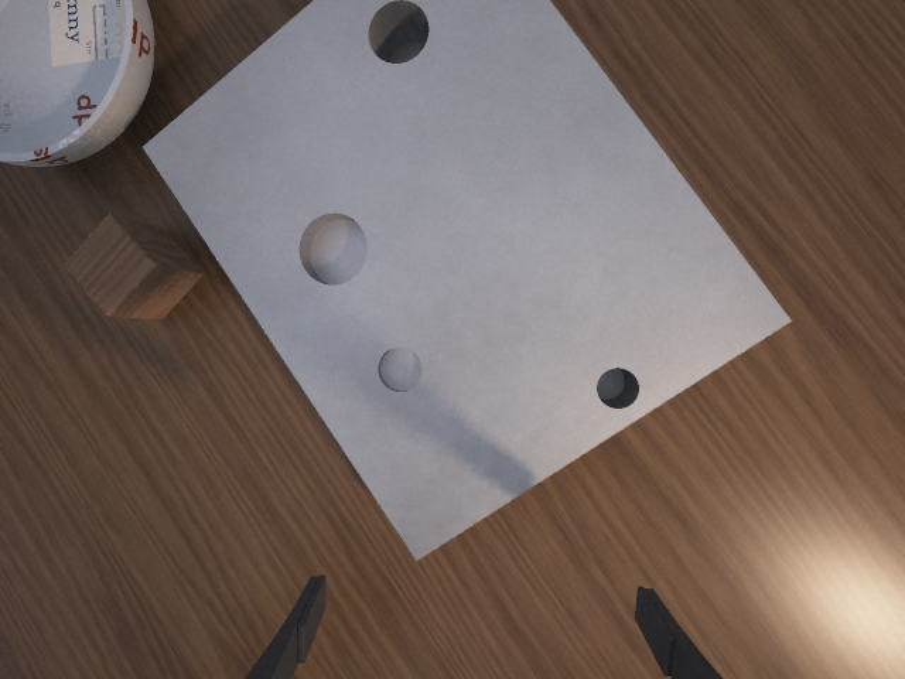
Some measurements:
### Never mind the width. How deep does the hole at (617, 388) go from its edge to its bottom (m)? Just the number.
0.022

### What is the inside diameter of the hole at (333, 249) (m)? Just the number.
0.026

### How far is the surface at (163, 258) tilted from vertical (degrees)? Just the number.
0

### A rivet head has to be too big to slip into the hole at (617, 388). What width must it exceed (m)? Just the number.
0.014

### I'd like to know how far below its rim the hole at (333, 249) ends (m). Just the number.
0.009

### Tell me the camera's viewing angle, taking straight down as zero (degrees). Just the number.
8

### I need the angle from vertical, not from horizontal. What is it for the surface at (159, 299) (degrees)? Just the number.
0

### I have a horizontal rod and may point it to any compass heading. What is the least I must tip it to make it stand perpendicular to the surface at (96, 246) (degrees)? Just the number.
90

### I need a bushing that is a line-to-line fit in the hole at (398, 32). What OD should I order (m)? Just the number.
0.022

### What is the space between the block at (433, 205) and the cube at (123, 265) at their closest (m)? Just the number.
0.022

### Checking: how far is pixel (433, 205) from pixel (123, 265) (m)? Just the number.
0.125

